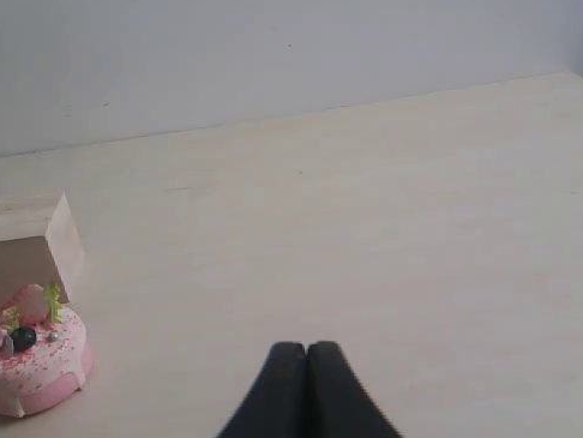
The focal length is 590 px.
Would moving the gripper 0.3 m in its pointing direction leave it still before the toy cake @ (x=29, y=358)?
no
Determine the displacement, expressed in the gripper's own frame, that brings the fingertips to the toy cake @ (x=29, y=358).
left by 0.15 m, down by 0.11 m, forward by 0.18 m
